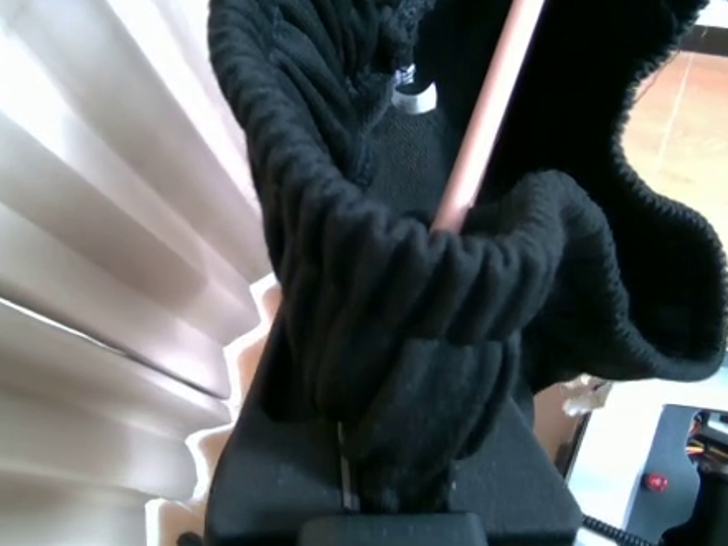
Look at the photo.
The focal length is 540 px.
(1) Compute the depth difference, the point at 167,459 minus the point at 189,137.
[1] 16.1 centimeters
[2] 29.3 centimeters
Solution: 2
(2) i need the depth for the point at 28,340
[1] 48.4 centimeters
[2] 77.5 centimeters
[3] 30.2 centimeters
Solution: 2
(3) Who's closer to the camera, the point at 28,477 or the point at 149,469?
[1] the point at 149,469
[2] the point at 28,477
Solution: 2
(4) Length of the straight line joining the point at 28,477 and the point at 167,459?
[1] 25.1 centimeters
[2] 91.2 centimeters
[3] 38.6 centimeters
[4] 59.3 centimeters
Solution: 3
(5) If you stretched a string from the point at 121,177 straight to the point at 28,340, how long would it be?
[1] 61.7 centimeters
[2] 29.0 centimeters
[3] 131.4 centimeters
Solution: 2
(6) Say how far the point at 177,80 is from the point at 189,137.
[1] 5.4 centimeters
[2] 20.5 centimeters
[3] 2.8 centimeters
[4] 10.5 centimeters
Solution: 4
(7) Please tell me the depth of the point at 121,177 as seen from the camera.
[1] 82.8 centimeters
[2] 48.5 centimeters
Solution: 1
